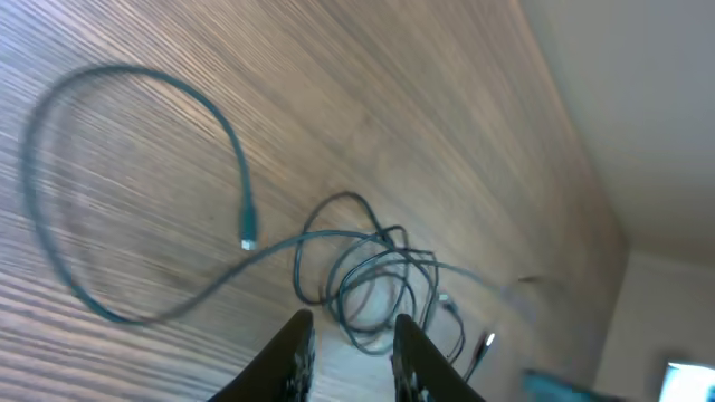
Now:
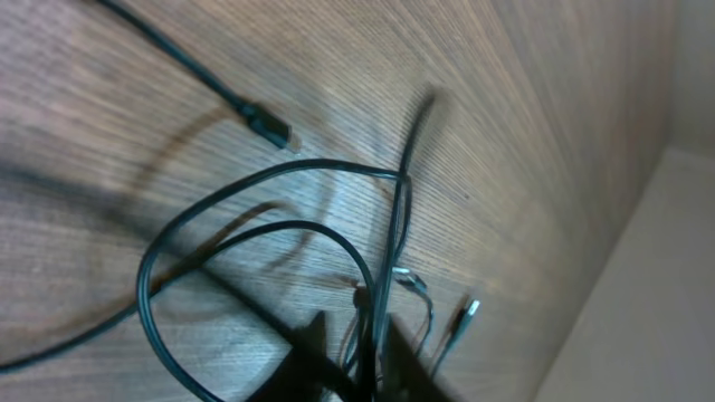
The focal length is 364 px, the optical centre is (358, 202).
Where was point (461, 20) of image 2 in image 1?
[467, 185]
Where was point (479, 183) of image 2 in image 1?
[484, 259]
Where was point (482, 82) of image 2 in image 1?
[479, 209]
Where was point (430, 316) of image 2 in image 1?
[463, 335]
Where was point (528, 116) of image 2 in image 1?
[506, 225]
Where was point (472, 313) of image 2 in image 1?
[488, 344]
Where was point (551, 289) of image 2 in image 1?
[549, 352]
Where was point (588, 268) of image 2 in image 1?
[582, 344]
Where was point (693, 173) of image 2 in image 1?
[655, 270]
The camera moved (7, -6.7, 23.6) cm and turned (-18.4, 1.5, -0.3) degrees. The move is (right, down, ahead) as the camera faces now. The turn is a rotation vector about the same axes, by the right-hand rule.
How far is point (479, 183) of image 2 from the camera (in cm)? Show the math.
In image 1: (484, 259)
Lens distortion: small
Corrected for the turn = (484, 259) rotated by (18.4, -1.5, 0.3) degrees = (474, 142)
Disparity in y = 142 - 183 = -41 px
Pixels from centre = 142 - 202 = -60 px
Depth = (focal length * move down - pixels from centre * move ahead) / disparity = (364 * (-6.7) - (-60) * 23.6) / (-41) = (-2438.8 - (-1416)) / (-41) = -1022.8 / (-41) = 24.9 cm
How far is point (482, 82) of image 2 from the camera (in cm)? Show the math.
In image 1: (479, 209)
Lens distortion: small
Corrected for the turn = (479, 209) rotated by (18.4, -1.5, 0.3) degrees = (474, 90)
Disparity in x = 474 - 482 = -8 px, too small to triangulate
Estimated depth ~ 21.6 cm
